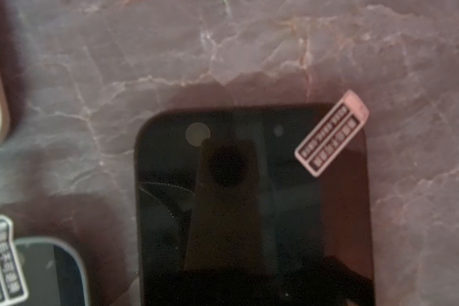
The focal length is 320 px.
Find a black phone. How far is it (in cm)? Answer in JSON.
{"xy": [258, 294], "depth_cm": 9.5}
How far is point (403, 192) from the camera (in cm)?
11.5
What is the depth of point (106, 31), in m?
0.102
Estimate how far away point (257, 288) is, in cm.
9.5
